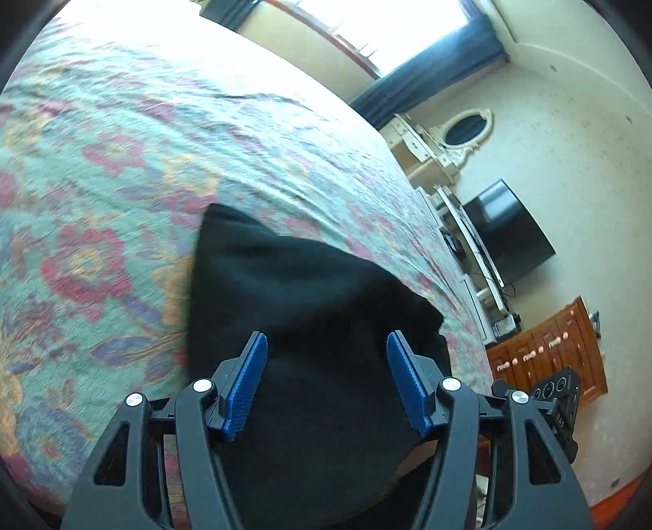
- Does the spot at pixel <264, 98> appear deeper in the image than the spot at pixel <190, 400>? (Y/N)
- Y
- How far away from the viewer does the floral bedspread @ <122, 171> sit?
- 5.9 inches
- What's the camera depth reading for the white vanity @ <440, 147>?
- 95.3 inches
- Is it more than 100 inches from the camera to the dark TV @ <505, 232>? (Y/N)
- N
